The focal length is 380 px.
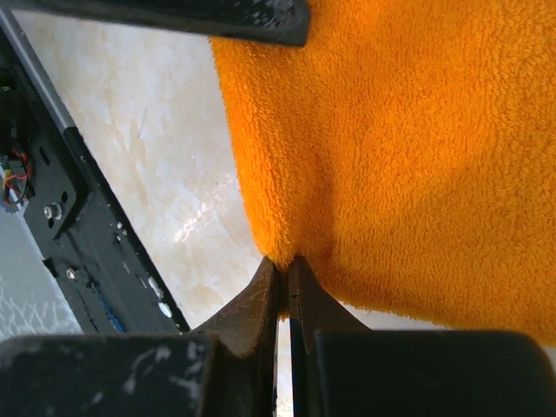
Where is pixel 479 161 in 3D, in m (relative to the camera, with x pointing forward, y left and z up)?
(0.111, -0.061, 0.014)

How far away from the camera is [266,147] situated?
0.428 feet

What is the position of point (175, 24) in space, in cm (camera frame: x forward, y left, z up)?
(10.0, 2.7, 4.8)

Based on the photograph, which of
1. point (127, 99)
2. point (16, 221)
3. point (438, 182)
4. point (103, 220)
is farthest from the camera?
point (16, 221)

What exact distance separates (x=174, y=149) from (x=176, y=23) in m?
0.115

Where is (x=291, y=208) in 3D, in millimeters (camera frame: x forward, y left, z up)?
(134, -5, 0)

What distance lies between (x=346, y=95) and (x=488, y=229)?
6.4 cm

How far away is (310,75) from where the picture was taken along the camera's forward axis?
0.130m

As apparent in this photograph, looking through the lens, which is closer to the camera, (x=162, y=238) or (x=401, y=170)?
(x=401, y=170)

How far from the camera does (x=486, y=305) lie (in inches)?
4.55

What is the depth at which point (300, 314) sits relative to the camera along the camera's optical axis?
88 mm

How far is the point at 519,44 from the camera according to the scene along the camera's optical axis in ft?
0.326

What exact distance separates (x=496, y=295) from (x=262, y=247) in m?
0.079

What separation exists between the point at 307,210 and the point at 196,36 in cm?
10.8

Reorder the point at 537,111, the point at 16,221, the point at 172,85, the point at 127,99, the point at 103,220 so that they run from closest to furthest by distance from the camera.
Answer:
1. the point at 537,111
2. the point at 172,85
3. the point at 127,99
4. the point at 103,220
5. the point at 16,221

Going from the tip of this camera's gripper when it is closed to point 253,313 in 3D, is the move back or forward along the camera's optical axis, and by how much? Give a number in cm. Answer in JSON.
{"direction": "back", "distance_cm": 6.1}

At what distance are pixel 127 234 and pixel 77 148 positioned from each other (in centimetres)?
7.3

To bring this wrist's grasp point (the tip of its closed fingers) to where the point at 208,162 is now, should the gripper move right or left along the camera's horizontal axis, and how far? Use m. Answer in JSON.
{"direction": "left", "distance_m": 0.040}

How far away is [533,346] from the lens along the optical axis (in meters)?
0.033

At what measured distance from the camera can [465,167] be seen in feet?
0.374

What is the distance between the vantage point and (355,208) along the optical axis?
0.137 metres

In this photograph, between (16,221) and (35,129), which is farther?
(16,221)

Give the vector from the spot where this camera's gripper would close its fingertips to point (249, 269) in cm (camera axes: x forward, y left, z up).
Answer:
(4.6, 1.9, -1.0)

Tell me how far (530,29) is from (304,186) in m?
0.081

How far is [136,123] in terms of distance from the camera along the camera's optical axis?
0.225 m

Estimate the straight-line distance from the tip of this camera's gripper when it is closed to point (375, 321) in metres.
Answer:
0.045

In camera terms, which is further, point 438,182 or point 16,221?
point 16,221
